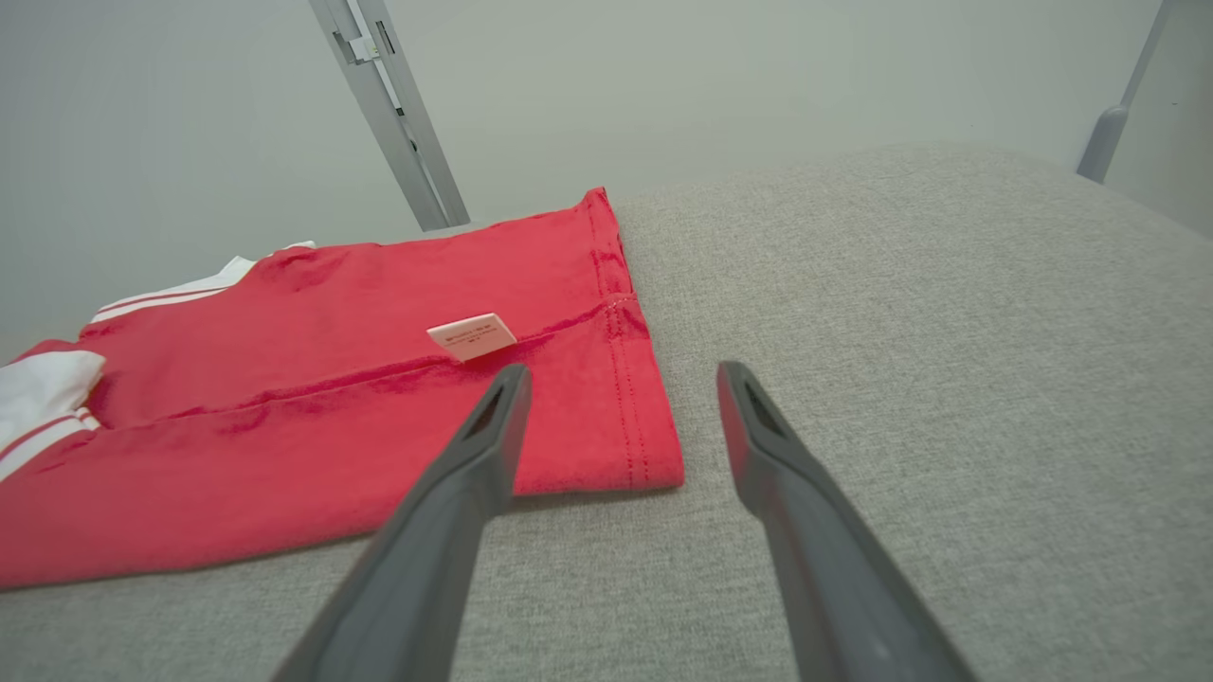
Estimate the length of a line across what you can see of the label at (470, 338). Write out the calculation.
Real size: about 2.9 cm
Opposite edges: (441, 347), (508, 327)
Size in the image = sqrt((508 - 441)^2 + (347 - 327)^2) = 70 px
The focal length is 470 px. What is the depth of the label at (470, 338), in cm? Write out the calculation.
Depth = focal length * real size / size in the image = 470 * 2.9 / 70 = 19.5 cm
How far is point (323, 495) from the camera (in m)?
0.174
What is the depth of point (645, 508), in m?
0.159
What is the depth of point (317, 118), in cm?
59.6
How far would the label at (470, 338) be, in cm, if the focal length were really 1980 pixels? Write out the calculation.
Depth = focal length * real size / size in the image = 1980 * 2.9 / 70 = 82.0 cm
